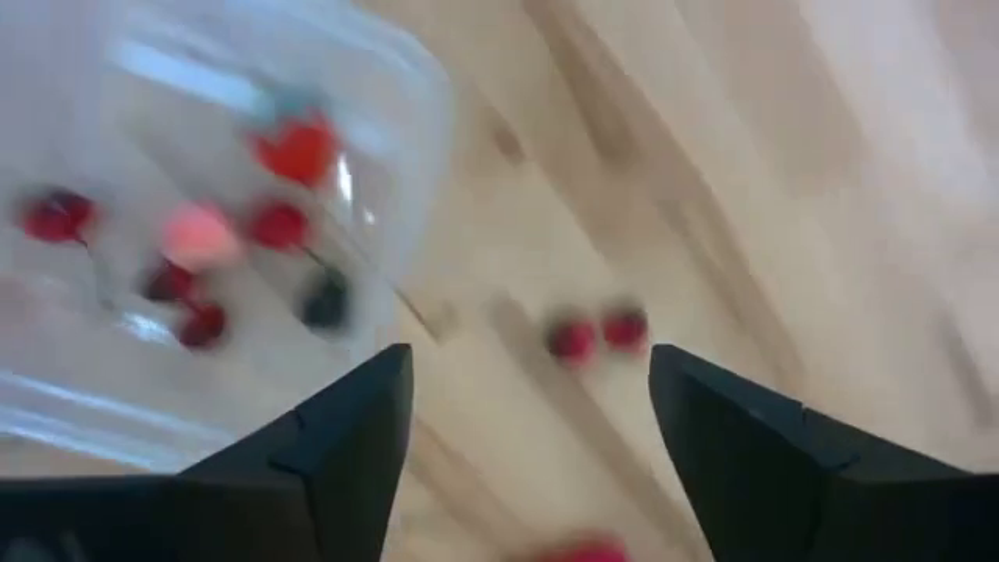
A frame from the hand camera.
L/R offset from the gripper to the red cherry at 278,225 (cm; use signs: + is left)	10.9
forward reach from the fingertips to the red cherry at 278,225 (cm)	12.5
